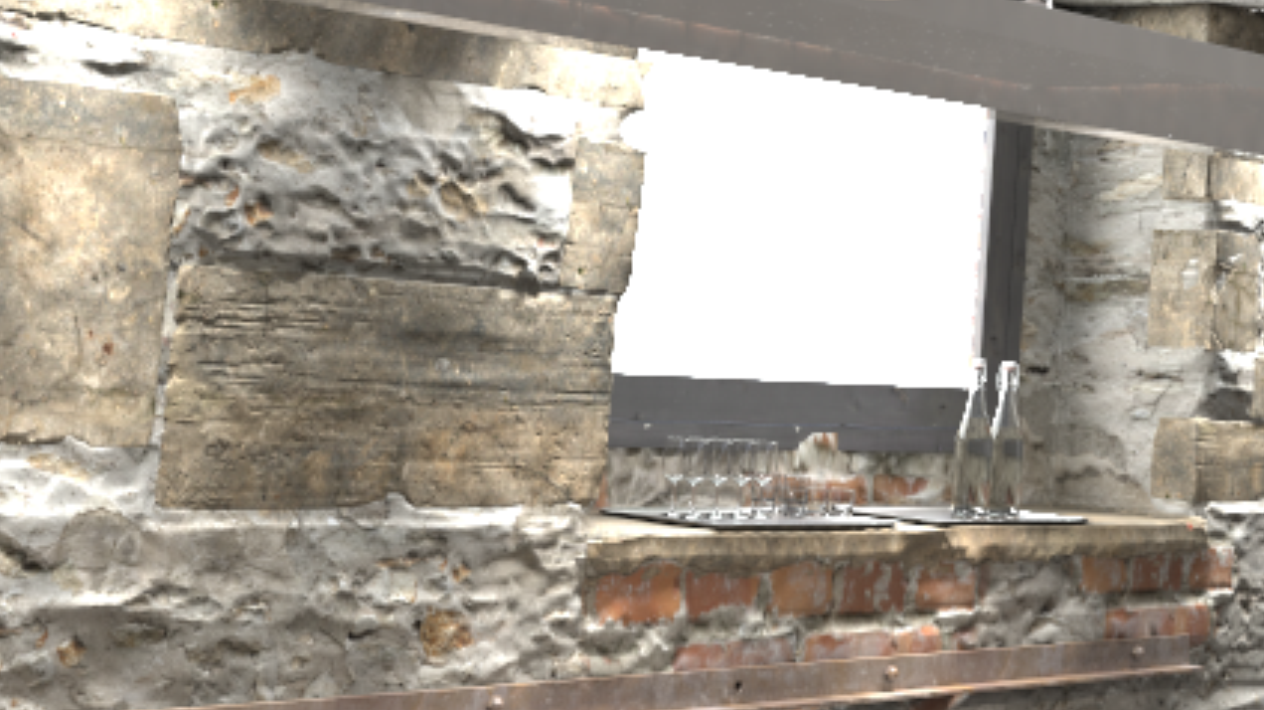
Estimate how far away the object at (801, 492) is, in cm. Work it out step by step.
Endpoints: (747, 493), (855, 496)
Real size ~ 19.4 cm
Size in pixels = sqrt((855 - 747)**2 + (496 - 493)**2) = 108 px
Focal length ~ 2640 px
Depth = focal length * real size / size in pixels = 2640 * 19.4 / 108 = 474.2 cm
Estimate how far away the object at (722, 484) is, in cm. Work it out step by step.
Endpoints: (666, 479), (778, 479)
Real size ~ 19.3 cm
Size in pixels = 778 - 666 = 112 px
Depth = focal length * real size / size in pixels = 2640 * 19.3 / 112 = 454.9 cm
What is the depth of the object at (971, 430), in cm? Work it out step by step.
Endpoints: (977, 360), (969, 515)
Real size ~ 29.4 cm
Size in pixels = sqrt((977 - 969)**2 + (515 - 360)**2) = 155 px
Depth = focal length * real size / size in pixels = 2640 * 29.4 / 155 = 500.7 cm
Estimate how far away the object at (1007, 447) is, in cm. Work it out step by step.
Endpoints: (1013, 359), (1004, 515)
Real size ~ 30.1 cm
Size in pixels = sqrt((1013 - 1004)**2 + (515 - 359)**2) = 156 px
Depth = focal length * real size / size in pixels = 2640 * 30.1 / 156 = 509.4 cm
